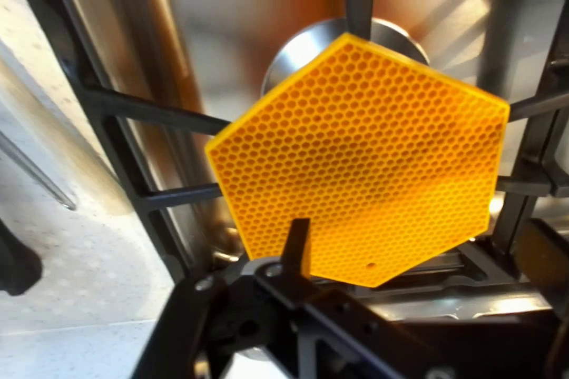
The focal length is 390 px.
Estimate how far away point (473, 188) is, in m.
0.241
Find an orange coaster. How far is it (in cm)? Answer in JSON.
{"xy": [361, 151], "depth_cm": 21.5}
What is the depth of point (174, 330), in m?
0.090
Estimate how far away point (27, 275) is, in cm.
28.8
